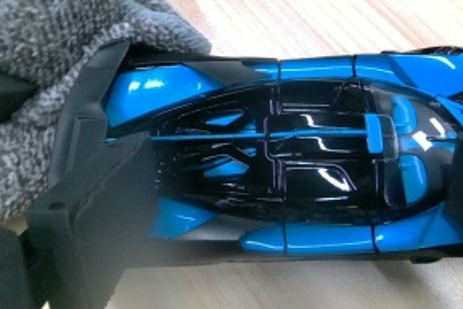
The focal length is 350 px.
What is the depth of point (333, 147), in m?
0.093
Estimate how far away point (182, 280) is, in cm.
11.5
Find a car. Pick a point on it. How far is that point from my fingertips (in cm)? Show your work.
Where the fingertips would meet: at (297, 150), depth: about 11.2 cm
Car: at (304, 144), depth: about 9.4 cm
Forward = object depth - fingertip depth = 9.4 - 11.2 = -1.8 cm
Right of the fingertips: about 0.1 cm
Down from the fingertips: about -0.3 cm
Total distance = sqrt(forward^2 + right^2 + down^2) = sqrt((-1.8)^2 + 0.1^2 + (-0.3)^2) = 1.8 cm
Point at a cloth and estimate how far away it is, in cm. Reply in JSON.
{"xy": [79, 2], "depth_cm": 10.3}
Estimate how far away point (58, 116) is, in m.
0.108
